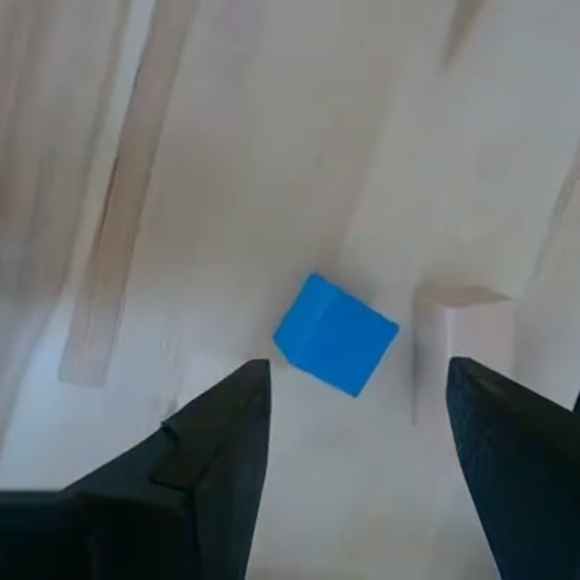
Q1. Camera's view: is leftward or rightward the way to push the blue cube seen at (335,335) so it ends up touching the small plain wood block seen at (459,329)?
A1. rightward

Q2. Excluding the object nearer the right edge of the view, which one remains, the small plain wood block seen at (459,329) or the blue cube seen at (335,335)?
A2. the blue cube

